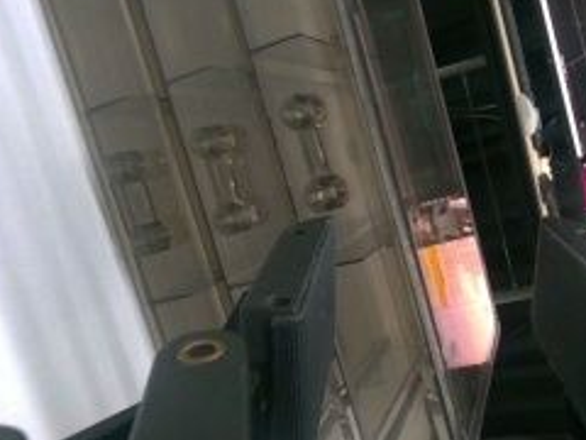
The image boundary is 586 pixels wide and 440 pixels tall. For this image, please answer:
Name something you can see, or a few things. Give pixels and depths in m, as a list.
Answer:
- drawer box [264,177]: 0.176 m

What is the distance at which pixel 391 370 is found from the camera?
17.0 cm

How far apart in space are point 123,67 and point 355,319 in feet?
0.378

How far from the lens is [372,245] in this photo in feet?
0.543

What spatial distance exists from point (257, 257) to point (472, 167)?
148.8 cm

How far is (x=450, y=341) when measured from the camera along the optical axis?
0.171 meters

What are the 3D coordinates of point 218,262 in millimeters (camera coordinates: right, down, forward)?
(-25, 15, 189)

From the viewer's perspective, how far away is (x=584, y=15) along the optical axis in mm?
1340

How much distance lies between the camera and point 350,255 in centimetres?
16.9

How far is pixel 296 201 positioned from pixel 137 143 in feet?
0.201

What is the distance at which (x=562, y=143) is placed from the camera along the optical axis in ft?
4.521

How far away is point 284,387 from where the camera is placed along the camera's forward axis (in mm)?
72

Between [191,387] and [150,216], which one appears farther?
[150,216]

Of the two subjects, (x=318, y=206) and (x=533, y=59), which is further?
(x=533, y=59)

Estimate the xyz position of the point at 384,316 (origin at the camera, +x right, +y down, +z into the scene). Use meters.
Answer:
(0.030, 0.031, 0.168)

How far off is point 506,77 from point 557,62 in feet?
1.431

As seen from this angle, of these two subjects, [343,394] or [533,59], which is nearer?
[343,394]

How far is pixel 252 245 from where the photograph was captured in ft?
0.598
